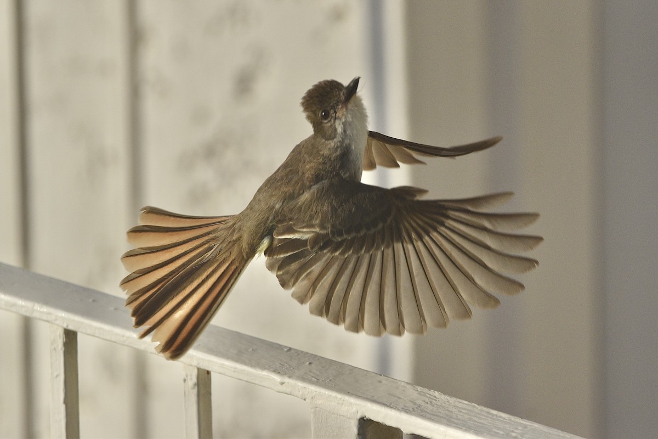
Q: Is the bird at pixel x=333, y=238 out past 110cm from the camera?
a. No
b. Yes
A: a
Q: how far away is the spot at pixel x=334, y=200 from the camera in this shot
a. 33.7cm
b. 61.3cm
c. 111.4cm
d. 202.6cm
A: b
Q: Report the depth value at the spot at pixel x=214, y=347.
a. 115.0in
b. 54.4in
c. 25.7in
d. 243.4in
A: c
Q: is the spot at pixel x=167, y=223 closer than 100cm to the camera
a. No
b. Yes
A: b
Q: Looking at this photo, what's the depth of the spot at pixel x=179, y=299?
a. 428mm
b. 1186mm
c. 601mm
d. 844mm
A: c
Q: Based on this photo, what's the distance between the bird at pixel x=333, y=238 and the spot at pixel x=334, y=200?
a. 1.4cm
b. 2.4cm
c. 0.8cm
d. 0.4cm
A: b
